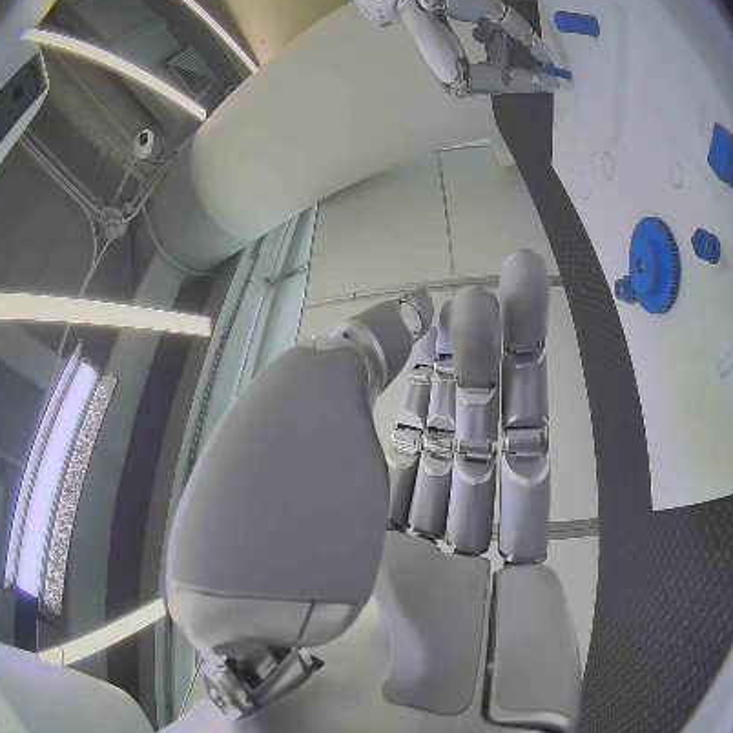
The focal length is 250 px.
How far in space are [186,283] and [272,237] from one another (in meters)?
0.784

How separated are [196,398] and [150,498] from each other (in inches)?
27.76

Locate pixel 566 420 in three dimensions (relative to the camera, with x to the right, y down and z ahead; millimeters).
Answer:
(776, 154, 776)

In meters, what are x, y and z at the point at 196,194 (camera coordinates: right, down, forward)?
(-1.026, -0.863, 1.179)

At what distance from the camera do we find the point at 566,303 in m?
0.884

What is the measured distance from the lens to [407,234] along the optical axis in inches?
52.31

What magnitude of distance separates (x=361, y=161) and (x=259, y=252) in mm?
1142

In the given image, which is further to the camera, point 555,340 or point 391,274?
point 391,274

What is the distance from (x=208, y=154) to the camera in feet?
3.379

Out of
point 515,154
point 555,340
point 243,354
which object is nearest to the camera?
point 515,154

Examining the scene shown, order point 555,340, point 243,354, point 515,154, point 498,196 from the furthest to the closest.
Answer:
point 243,354 → point 498,196 → point 555,340 → point 515,154

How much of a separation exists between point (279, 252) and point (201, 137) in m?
1.068

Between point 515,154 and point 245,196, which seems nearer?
point 515,154

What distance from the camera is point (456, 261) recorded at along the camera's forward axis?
1157 mm

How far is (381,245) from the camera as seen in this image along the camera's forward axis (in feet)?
4.498

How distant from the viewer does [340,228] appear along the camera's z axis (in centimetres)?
156.1

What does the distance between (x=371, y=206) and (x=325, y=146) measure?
535 millimetres

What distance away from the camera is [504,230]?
43.81 inches

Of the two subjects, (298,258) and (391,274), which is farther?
(298,258)

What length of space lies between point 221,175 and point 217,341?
868 mm

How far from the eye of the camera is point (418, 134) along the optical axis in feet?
3.208

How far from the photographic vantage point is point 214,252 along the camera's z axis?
149.7 centimetres

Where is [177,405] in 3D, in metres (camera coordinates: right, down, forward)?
(-1.308, 0.199, 1.417)
